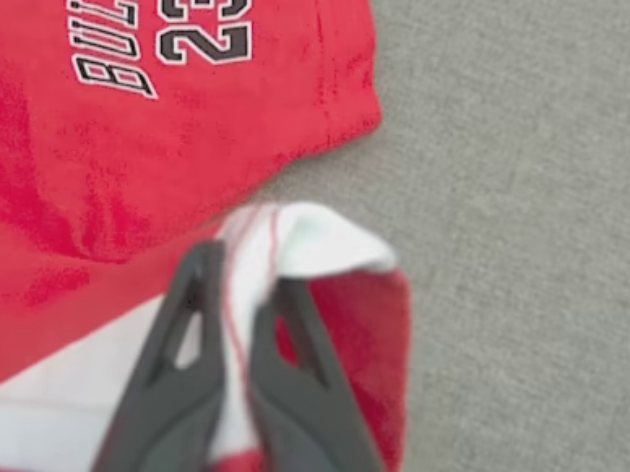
Q1. Camera distance of the point at (164,99)? Tell me briefly.
A1. 24.7cm, roughly.

Q2. Estimate, in the real 3D scene, the distance from the point at (554,294) to the point at (531,435). Answer in a sentence.
A2. My estimate is 4.3cm.

Q3. How much distance separates the camera from the point at (586,55)? Tell me briefly.
A3. Looks like 28.0cm.

